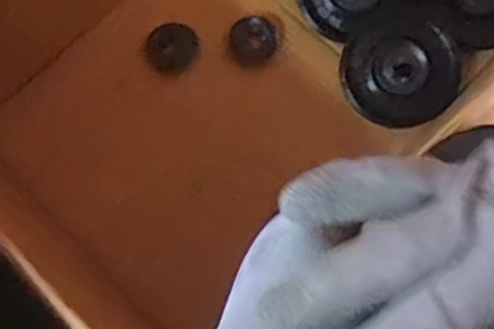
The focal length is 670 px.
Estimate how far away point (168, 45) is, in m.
0.857
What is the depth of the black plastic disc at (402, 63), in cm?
82.8
